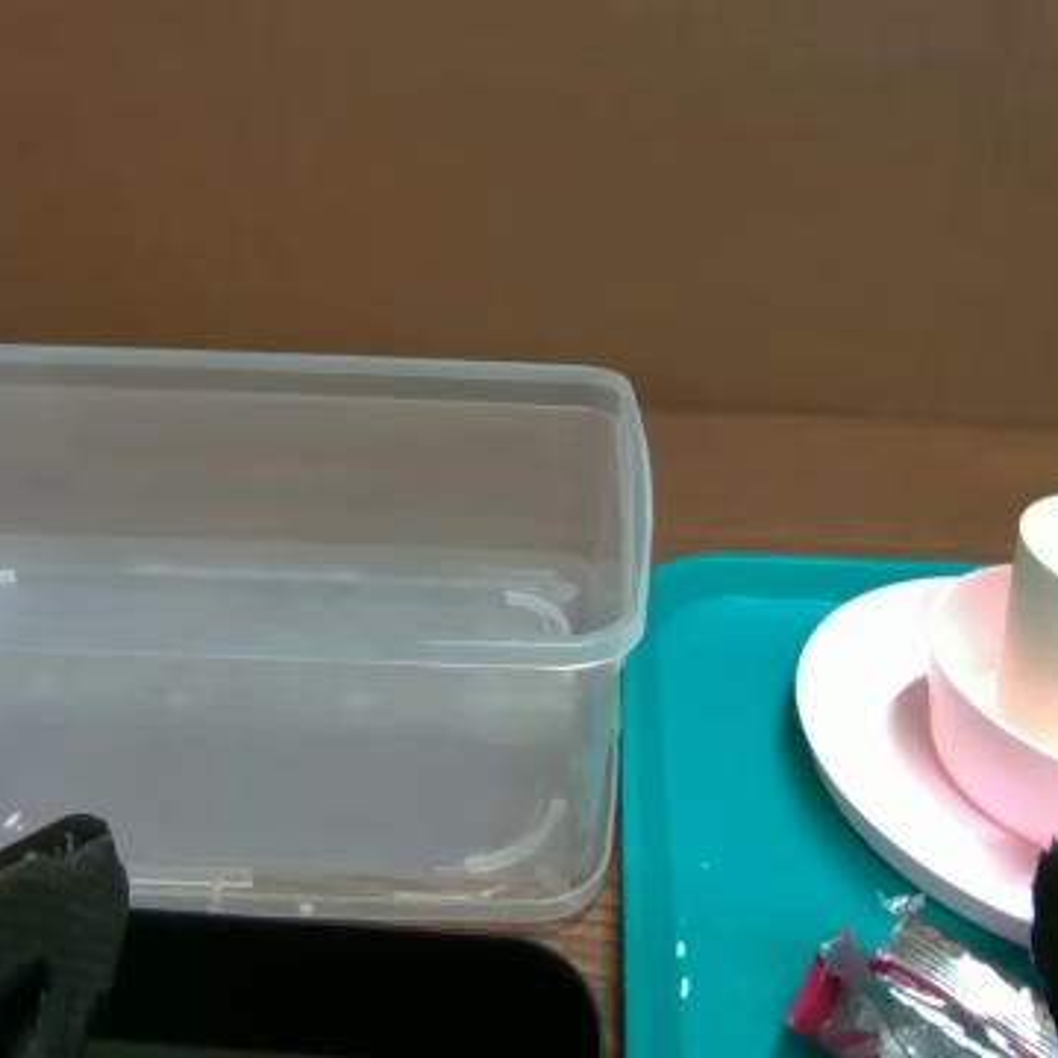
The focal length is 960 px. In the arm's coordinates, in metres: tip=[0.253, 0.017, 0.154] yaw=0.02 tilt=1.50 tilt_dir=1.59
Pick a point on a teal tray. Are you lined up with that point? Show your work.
Teal tray: at (753, 871)
Spot straight below the gripper: below the picture
Error right in the picture ≈ 0.061 m
Error up in the picture ≈ 0.136 m
Picture right, in the arm's axes = (cos(yaw), sin(yaw)) = (cos(0.02), sin(0.02)) = (1.000, 0.020)
Picture up, in the arm's axes = (-sin(yaw), cos(yaw)) = (-0.020, 1.000)
Move = error right × picture right + error up × picture up = 0.061 × (1.000, 0.020) + 0.136 × (-0.020, 1.000) = (0.058, 0.137) m
Goal = tip + move = (0.253, 0.017) + (0.058, 0.137) = (0.311, 0.154) m
Distance to move = √(0.058² + 0.137²) = 0.149 m
Lined up (within 0.02 m)? 0.149 ≥ 0.02, so no
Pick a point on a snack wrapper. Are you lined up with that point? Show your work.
Snack wrapper: at (906, 1000)
Spot straight below the gripper: below the picture
Error right in the picture ≈ 0.078 m
Error up in the picture ≈ 0.065 m
Picture right, in the arm's axes = (cos(yaw), sin(yaw)) = (cos(0.02), sin(0.02)) = (1.000, 0.020)
Picture up, in the arm's axes = (-sin(yaw), cos(yaw)) = (-0.020, 1.000)
Move = error right × picture right + error up × picture up = 0.078 × (1.000, 0.020) + 0.065 × (-0.020, 1.000) = (0.077, 0.067) m
Goal = tip + move = (0.253, 0.017) + (0.077, 0.067) = (0.330, 0.084) m
Distance to move = √(0.077² + 0.067²) = 0.102 m
Lined up (within 0.02 m)? 0.102 ≥ 0.02, so no
